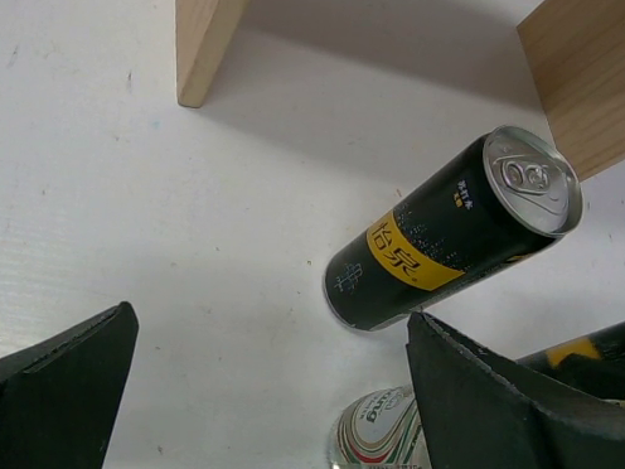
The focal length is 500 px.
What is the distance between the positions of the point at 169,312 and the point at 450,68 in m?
0.359

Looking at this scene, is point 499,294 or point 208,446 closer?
point 208,446

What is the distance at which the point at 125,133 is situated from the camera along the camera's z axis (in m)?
0.294

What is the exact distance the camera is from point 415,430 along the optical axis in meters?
0.209

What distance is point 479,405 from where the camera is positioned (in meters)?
0.097

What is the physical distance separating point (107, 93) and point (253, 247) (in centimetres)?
13.0

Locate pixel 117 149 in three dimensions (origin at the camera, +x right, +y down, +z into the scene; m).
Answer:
(-0.115, -0.050, 0.288)

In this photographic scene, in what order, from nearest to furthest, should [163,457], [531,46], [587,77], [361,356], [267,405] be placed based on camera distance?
[163,457], [267,405], [361,356], [587,77], [531,46]

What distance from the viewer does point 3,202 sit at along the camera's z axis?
246 mm

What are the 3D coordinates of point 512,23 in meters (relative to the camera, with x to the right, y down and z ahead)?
(0.222, -0.235, 0.570)

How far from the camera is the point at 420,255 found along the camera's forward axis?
0.235 meters

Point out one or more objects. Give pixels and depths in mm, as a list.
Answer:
- black can (455, 227): 215 mm

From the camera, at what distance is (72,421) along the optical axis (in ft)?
0.334

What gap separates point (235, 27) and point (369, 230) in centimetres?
13.2

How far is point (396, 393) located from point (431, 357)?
12.3 centimetres

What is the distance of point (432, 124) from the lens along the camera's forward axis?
1.423ft

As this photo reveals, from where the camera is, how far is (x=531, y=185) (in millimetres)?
209

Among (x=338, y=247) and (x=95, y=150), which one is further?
(x=338, y=247)
